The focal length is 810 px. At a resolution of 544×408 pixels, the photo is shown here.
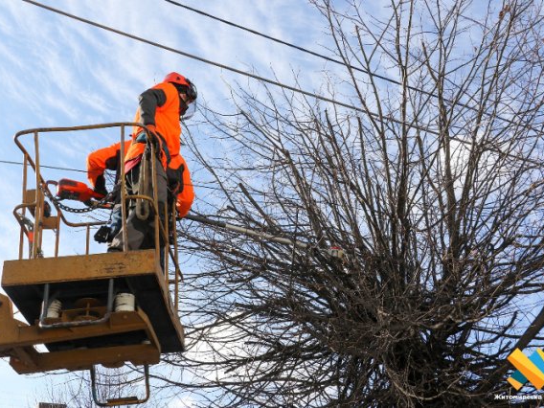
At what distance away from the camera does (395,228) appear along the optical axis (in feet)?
26.1

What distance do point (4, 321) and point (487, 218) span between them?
4600 millimetres

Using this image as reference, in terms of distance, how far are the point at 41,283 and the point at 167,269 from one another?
44.1 inches

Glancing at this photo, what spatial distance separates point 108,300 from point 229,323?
3.39m

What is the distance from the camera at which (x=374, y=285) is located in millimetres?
8051

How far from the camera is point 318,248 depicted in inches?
311

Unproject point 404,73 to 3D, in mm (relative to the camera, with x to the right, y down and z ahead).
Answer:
(1379, -1359, 8359)

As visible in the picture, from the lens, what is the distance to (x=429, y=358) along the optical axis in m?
8.11

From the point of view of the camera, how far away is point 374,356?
7478 millimetres

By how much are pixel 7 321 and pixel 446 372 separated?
4262 mm

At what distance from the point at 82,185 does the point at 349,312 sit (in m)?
2.96

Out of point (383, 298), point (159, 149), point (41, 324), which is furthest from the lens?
point (383, 298)

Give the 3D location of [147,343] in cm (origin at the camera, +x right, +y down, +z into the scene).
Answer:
(-95, 106, 615)

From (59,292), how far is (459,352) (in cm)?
434

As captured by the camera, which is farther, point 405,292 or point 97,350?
point 405,292

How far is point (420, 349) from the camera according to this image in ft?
26.4

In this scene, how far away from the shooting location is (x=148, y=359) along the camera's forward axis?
6.41 m

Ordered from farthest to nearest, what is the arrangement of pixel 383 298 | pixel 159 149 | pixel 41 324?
pixel 383 298 > pixel 159 149 > pixel 41 324

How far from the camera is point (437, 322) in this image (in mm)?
7903

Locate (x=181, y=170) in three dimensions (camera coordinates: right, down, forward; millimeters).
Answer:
(-772, -282, 6881)

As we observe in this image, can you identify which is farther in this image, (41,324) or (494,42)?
(494,42)

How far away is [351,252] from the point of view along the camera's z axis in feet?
26.7

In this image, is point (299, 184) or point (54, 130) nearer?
point (54, 130)
